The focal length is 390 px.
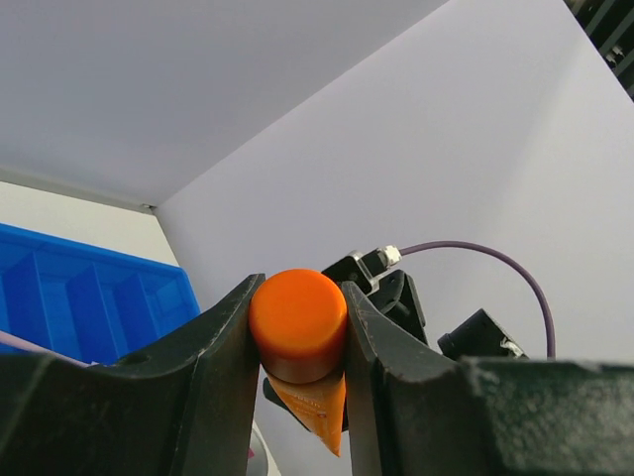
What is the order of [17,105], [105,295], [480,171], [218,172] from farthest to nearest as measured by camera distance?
1. [218,172]
2. [480,171]
3. [105,295]
4. [17,105]

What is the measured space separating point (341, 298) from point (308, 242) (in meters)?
0.701

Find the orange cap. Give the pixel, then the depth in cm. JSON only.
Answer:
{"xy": [298, 321], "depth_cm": 11.1}

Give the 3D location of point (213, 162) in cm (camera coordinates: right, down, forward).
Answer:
(-22.8, -18.1, 87.7)

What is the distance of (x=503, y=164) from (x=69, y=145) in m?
0.754

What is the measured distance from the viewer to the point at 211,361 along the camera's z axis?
76 millimetres

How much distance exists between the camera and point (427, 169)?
2.514 feet

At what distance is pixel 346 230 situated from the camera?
798mm

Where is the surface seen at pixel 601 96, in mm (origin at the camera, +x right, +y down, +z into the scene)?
(519, -263, 696)

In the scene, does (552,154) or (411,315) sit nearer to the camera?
(411,315)

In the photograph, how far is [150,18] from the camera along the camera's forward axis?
1.619 ft

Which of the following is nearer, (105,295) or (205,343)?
(205,343)

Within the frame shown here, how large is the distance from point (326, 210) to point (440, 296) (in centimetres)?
28.2

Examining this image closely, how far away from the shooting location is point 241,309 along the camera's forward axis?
10.8 centimetres

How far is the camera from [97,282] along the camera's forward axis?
0.523 meters

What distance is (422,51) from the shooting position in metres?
0.790

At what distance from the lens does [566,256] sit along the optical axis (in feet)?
2.257

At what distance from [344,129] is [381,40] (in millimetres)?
195
